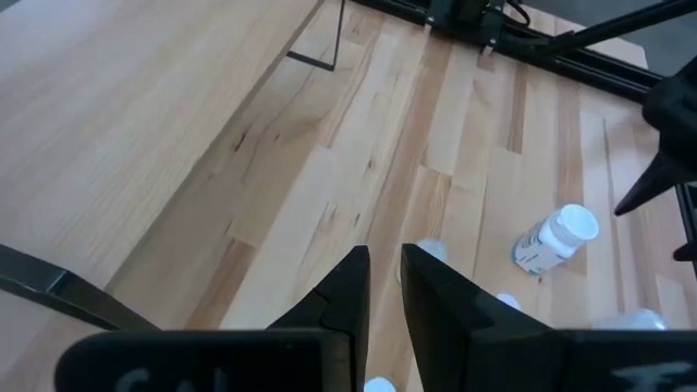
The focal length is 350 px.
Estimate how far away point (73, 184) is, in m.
0.204
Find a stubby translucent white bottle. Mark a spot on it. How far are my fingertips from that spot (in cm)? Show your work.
Where the fingertips would meet: at (384, 261), depth ≈ 11.0 cm
Stubby translucent white bottle: at (550, 243), depth ≈ 34.6 cm
Forward = object depth - fingertip depth = 34.6 - 11.0 = 23.6 cm
Right of the fingertips ≈ 18.6 cm
Down from the fingertips ≈ 2.4 cm
Straight-line distance = √(forward² + right² + down²) = √(23.6² + 18.6² + 2.4²) = 30.1 cm
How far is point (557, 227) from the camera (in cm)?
33.8
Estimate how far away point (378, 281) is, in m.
0.359
